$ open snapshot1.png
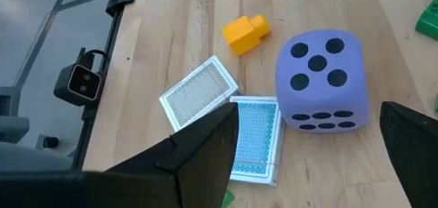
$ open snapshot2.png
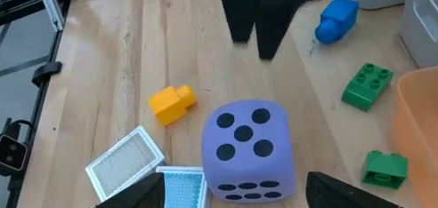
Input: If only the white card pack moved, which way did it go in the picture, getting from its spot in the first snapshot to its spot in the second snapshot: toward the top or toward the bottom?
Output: toward the bottom
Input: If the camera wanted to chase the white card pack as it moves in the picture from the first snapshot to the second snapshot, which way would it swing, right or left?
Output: left
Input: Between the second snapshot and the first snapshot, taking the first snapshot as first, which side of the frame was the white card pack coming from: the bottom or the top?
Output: the top
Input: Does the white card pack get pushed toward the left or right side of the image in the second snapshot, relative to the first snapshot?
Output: left
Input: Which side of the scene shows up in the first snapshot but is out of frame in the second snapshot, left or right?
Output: left
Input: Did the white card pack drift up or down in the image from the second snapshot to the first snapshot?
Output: up
